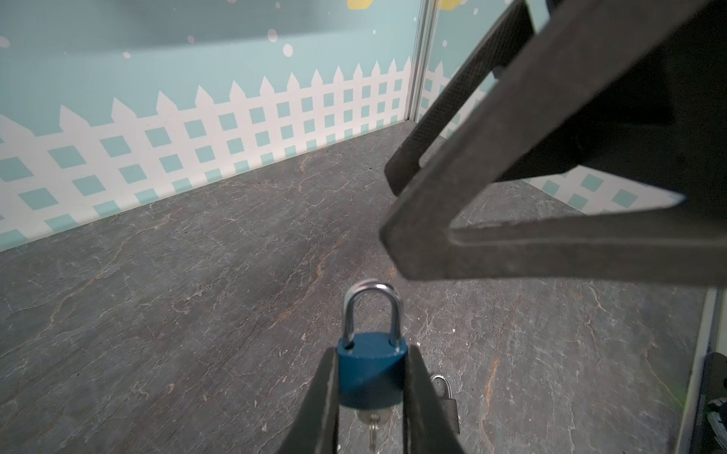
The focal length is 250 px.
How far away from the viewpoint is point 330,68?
60.1 centimetres

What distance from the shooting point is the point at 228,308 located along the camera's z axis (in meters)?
0.337

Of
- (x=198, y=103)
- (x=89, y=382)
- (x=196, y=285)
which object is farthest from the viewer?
(x=198, y=103)

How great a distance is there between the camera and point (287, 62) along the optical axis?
53.5cm

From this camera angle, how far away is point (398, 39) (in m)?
0.679

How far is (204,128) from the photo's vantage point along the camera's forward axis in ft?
1.636

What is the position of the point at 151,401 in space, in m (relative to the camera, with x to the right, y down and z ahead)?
(-0.225, 0.178, 0.263)

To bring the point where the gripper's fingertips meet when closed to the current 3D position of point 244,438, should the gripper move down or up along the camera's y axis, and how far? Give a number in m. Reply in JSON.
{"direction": "down", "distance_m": 0.150}

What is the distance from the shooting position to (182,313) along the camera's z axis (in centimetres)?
32.8

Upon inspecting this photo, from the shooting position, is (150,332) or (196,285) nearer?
(150,332)

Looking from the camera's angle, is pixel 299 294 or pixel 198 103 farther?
pixel 198 103

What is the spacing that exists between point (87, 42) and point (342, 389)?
0.549m

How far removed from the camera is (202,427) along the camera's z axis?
251mm

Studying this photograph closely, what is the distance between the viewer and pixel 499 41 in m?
0.095

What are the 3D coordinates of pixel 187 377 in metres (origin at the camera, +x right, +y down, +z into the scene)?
(-0.200, 0.163, 0.280)

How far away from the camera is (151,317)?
1.057 feet

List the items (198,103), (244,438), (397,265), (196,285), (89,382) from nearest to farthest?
1. (397,265)
2. (244,438)
3. (89,382)
4. (196,285)
5. (198,103)

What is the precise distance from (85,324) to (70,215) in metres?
0.242

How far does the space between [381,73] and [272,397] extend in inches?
28.16

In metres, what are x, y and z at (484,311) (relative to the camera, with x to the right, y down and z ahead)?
(0.165, 0.122, 0.359)

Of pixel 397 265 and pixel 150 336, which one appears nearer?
pixel 397 265

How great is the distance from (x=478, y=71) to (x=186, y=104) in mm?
540

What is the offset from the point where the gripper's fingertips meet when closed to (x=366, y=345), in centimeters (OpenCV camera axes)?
(0.0, -0.8, -0.3)

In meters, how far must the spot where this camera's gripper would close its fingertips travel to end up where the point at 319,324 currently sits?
0.257

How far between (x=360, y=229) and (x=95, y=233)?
0.428 meters

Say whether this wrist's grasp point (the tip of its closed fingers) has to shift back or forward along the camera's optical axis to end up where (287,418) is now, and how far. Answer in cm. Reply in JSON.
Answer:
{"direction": "forward", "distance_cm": 16.6}

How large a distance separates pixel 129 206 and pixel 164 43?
28.2cm
